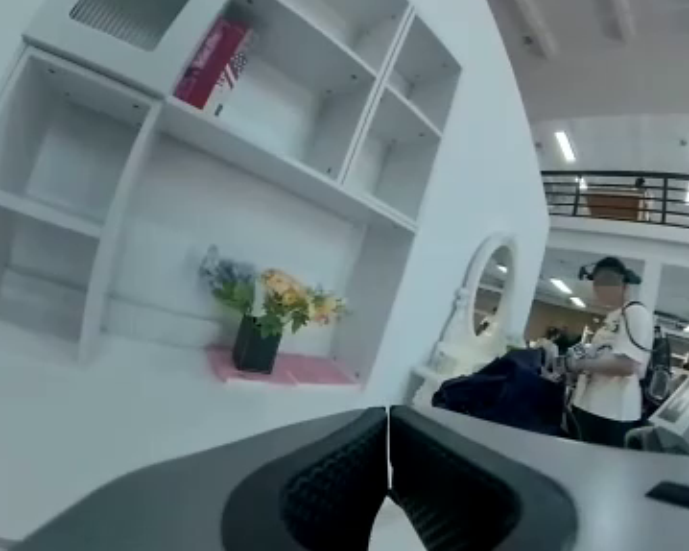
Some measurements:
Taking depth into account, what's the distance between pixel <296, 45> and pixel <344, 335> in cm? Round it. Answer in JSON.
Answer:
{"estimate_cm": 86}
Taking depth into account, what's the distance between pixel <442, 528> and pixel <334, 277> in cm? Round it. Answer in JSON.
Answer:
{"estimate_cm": 92}
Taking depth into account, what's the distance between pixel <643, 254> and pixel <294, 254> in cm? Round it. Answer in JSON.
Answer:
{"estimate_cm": 437}
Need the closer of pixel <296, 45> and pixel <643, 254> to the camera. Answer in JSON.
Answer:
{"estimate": "pixel <296, 45>"}
